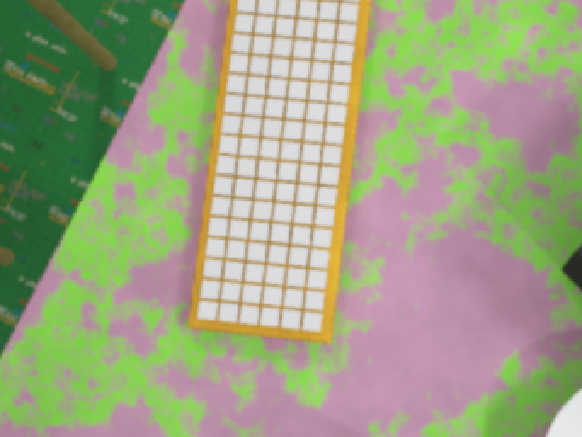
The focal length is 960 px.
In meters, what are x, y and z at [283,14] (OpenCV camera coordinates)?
(-0.005, -0.186, 0.915)

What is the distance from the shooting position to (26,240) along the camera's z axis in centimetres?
173.6

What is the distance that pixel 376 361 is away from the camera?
85.9cm

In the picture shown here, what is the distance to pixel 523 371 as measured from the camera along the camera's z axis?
0.834 meters

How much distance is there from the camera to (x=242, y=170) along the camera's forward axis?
895mm

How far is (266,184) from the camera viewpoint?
88.9 cm

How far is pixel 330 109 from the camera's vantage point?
0.891m

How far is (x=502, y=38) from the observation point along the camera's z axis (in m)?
0.892

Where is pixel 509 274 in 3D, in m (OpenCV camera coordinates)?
(0.197, 0.050, 0.852)

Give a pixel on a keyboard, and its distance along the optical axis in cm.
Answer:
(283, 145), 89.3 cm

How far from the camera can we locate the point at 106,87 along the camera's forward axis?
5.773 ft
